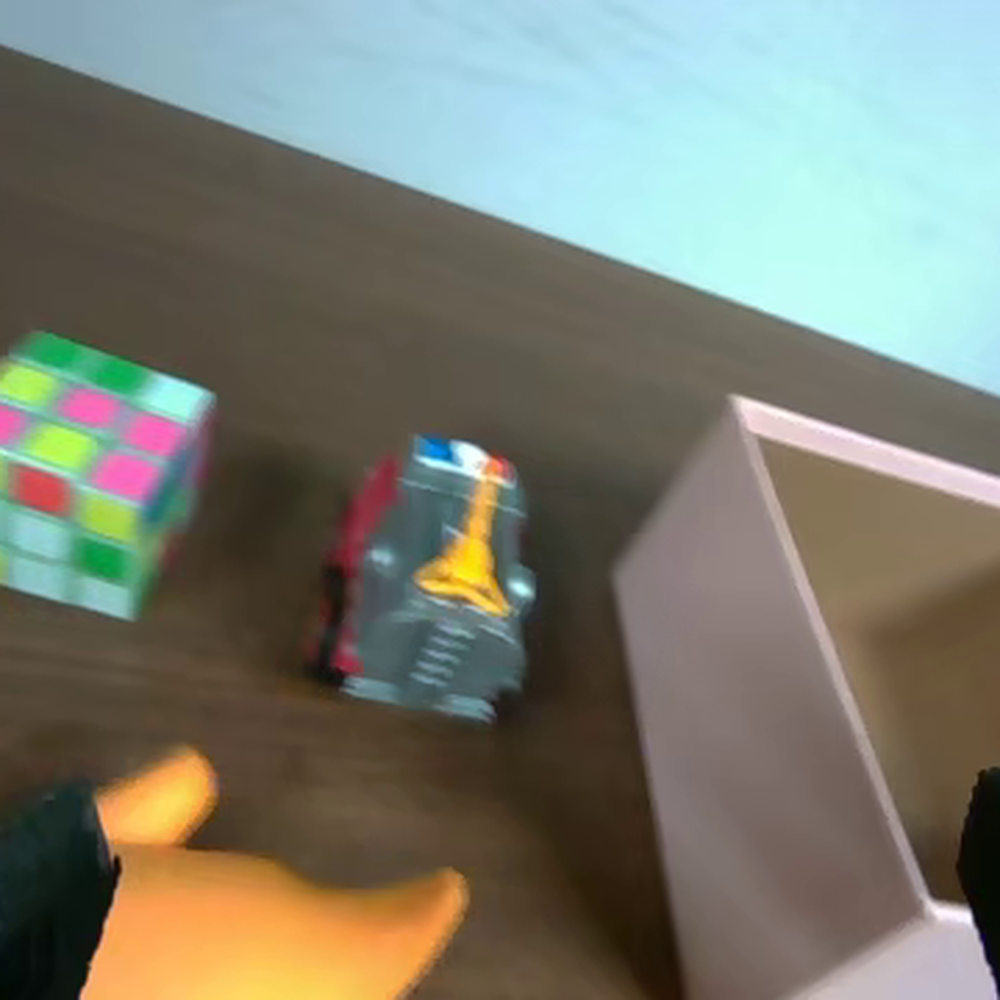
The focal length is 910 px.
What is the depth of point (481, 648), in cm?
25.5
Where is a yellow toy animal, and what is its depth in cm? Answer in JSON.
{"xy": [223, 931], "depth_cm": 17.7}
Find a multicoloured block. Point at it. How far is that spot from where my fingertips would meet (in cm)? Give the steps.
Where the fingertips would meet: at (536, 820), depth: about 9.5 cm
Multicoloured block: at (70, 445), depth: about 25.2 cm
Forward = object depth - fingertip depth = 25.2 - 9.5 = 15.7 cm
Right of the fingertips: about -13.2 cm
Down from the fingertips: about -4.9 cm
Distance = sqrt(forward^2 + right^2 + down^2) = sqrt(15.7^2 + (-13.2)^2 + (-4.9)^2) = 21.1 cm
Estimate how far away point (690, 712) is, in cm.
30.4
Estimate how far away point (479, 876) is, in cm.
27.2
